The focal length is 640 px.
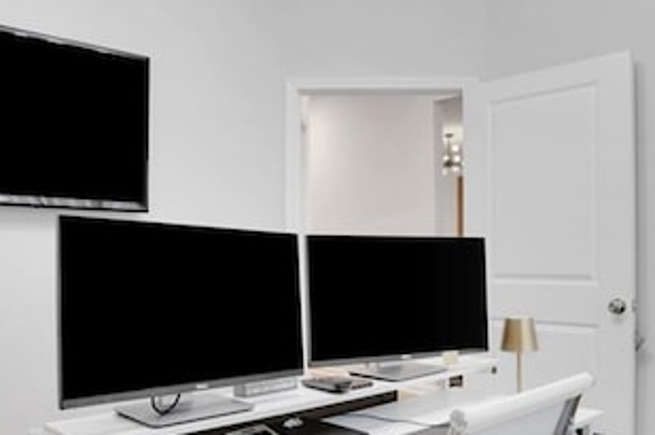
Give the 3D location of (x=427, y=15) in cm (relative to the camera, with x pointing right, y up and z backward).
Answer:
(55, 108, -353)

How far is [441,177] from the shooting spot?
19.7ft

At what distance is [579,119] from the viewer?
295cm

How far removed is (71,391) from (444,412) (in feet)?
3.46

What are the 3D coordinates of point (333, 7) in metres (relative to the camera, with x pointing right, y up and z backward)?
(0.05, 1.13, -3.60)

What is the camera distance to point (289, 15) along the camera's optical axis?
12.0 ft

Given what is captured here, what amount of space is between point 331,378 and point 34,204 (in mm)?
1551

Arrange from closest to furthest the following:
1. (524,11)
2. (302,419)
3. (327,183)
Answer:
1. (302,419)
2. (524,11)
3. (327,183)

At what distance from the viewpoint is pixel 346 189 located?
5.90 m

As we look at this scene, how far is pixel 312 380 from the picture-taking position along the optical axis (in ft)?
6.45

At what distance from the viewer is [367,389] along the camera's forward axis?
188 centimetres

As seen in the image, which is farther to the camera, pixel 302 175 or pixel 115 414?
pixel 302 175

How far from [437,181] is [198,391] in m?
4.56

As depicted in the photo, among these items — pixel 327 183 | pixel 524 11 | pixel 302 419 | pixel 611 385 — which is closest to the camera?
pixel 302 419

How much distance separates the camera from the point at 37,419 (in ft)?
9.11

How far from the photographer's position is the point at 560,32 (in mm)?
3169

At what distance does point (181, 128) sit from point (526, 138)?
1.71 m

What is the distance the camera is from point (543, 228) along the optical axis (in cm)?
306

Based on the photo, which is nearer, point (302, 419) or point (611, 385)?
point (302, 419)

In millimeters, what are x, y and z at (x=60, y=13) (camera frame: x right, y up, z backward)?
(-1131, 864, -2952)

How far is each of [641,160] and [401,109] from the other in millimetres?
3276

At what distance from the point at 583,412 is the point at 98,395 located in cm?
127

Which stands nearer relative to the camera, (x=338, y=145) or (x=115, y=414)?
(x=115, y=414)
